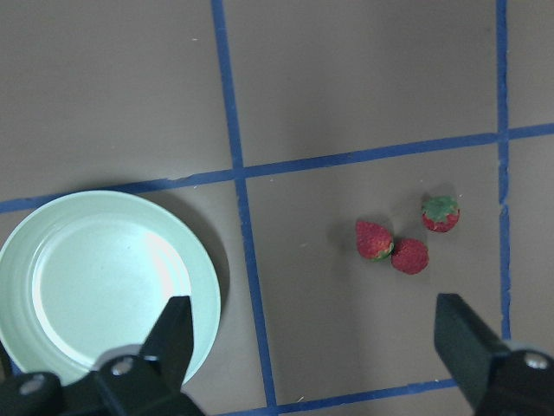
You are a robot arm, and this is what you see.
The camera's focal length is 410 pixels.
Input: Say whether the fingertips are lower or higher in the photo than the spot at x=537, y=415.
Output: Higher.
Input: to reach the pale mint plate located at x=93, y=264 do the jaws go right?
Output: No.
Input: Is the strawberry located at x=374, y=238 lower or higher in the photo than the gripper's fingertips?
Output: Higher.
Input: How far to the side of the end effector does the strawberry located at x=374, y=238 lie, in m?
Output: 0.060 m right.
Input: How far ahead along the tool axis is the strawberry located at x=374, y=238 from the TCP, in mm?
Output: About 180 mm.
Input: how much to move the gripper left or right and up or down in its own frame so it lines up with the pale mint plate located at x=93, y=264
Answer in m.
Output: 0.168 m left, then 0.041 m down.
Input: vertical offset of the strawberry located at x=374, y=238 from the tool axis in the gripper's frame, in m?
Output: 0.025 m down.
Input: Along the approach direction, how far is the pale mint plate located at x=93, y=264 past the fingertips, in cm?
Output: About 15.6 cm.
